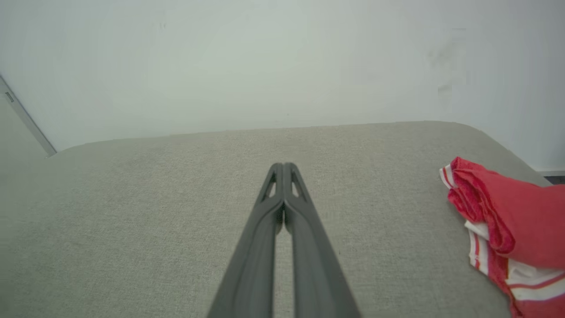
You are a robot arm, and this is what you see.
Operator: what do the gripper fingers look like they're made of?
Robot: They look like dark grey plastic, though I can't be certain from the photo.
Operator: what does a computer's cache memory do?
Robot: It keeps frequently used data close to the processor so it can be reached faster than from main memory.
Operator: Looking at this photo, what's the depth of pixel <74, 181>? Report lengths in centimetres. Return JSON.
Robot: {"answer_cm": 41.4}
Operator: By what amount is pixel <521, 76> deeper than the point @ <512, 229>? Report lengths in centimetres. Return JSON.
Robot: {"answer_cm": 34.7}
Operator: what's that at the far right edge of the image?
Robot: folded red and white striped cloth
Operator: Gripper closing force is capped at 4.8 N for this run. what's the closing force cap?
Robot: 4.8 N
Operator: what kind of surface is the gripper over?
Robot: a plain grey, fabric-like surface
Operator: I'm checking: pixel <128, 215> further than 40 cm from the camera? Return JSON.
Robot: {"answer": false}
